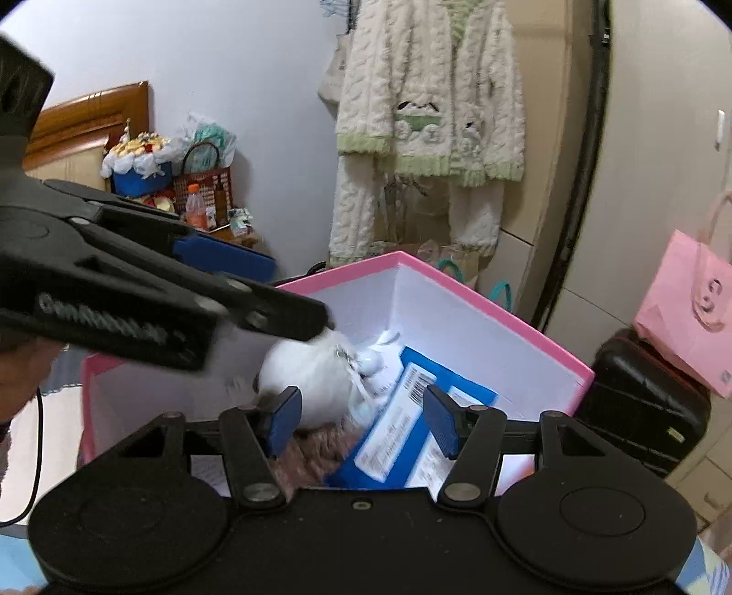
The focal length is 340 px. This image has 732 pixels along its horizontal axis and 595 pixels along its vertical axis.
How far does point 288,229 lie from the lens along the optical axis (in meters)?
1.415

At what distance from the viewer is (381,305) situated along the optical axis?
336mm

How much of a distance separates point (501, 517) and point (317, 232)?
1519 millimetres

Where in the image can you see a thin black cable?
(39, 451)

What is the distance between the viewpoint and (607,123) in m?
0.572

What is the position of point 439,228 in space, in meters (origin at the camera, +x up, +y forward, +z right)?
(0.338, 1.242, 0.301)

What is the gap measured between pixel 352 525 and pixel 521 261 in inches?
45.96

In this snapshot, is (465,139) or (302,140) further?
(302,140)

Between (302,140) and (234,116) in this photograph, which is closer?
(234,116)

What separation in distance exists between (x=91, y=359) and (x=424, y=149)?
2.618ft

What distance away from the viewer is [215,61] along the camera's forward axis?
87.2 centimetres

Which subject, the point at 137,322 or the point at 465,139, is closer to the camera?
the point at 137,322

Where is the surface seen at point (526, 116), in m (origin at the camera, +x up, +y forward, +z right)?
(0.622, 0.828, 0.516)

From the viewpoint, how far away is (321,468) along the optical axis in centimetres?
19.6

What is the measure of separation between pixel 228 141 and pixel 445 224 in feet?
2.757

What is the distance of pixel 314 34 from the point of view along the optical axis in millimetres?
960

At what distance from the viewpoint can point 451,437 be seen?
104 millimetres

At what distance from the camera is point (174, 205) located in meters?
0.948
